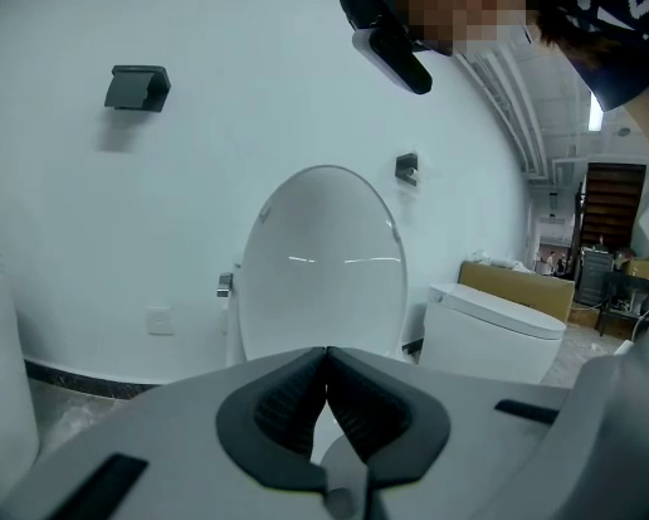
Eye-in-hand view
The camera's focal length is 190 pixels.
[request] Pick the farther one: the raised lid at (323, 256) or the spot at (414, 222).
[reply] The farther one is the spot at (414, 222).
[request] Relative to the spot at (322, 181), how far back does the spot at (435, 174) sit?
[reply] Around 423 millimetres, I think.
[request] Give me the range from the camera to the spot at (288, 260).
[reply] I'd estimate 328 millimetres.
[request] Please estimate how far the raised lid at (323, 256) lies from the spot at (235, 171).
[reply] About 424 millimetres.
[request] Range to the spot at (435, 261)?
[reply] It's roughly 1068 millimetres from the lens.
[request] What distance is the spot at (235, 171) from the camera at?
[reply] Depth: 532 millimetres.
[request] Can you tell how far the spot at (302, 275) is from the camera?
[reply] Its depth is about 338 millimetres.
